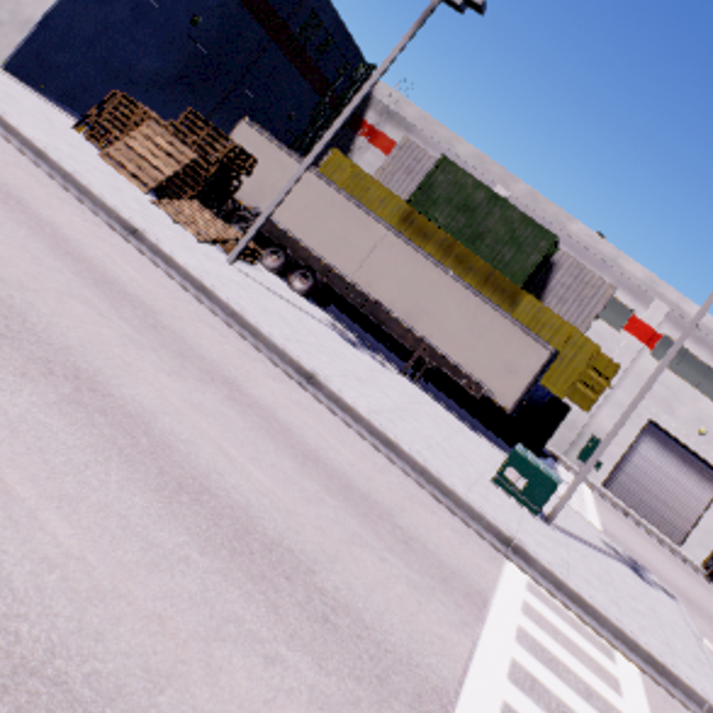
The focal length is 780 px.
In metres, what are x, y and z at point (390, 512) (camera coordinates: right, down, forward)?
(0.61, 2.25, 12.20)

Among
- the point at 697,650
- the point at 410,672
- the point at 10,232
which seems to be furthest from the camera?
the point at 697,650

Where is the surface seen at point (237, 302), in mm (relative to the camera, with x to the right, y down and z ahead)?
(-2429, -1264, 17302)

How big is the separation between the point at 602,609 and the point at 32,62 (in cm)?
2402

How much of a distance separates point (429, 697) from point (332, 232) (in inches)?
923

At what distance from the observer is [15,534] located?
5.90 meters

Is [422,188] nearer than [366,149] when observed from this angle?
Yes

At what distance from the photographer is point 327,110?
4403 centimetres

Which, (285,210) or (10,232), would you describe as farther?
(285,210)

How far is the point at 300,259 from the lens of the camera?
26816 mm

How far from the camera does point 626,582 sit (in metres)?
19.1

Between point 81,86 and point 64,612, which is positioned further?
point 81,86

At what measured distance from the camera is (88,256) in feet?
44.7

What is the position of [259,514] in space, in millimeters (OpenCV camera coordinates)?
(-951, 1610, 8878)

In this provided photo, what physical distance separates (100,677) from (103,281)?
28.4ft

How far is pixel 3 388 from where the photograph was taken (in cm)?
762

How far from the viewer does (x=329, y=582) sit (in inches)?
336

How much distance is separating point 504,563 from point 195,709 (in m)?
9.43

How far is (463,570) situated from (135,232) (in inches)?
393

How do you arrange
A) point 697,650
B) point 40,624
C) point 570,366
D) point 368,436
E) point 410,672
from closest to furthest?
point 40,624 < point 410,672 < point 368,436 < point 697,650 < point 570,366

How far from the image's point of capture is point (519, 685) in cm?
950

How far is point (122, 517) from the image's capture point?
7004 millimetres

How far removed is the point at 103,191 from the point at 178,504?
40.9 ft
